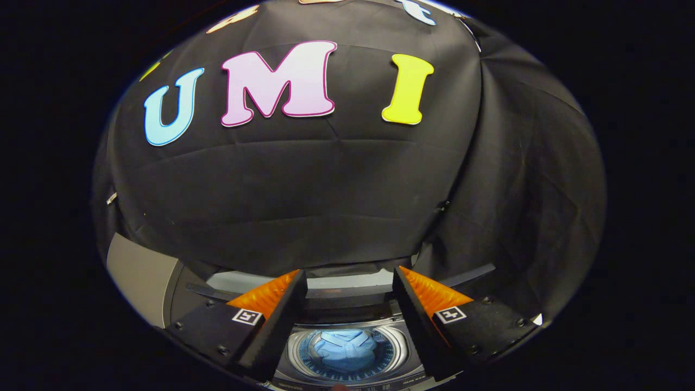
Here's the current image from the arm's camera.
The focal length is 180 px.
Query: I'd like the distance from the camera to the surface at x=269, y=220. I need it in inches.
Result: 23.5
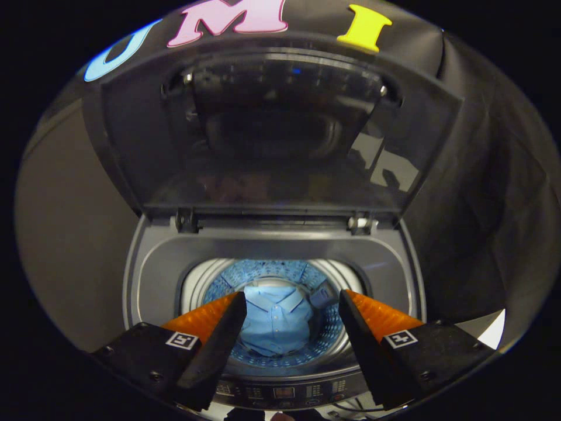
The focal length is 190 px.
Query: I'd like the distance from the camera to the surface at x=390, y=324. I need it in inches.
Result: 3.0
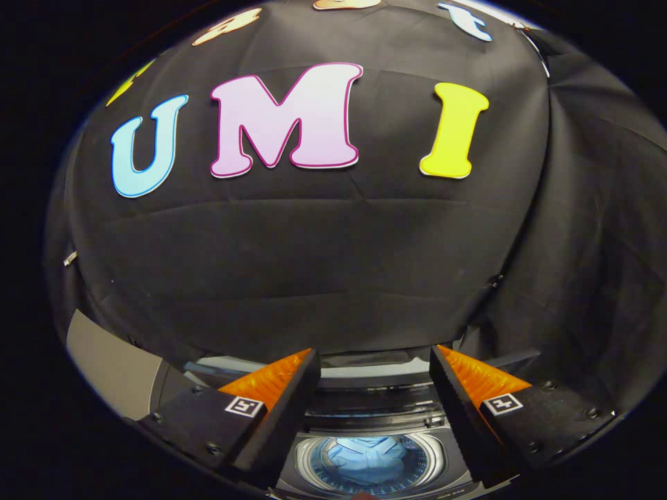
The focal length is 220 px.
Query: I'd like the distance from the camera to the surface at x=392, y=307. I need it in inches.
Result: 25.4
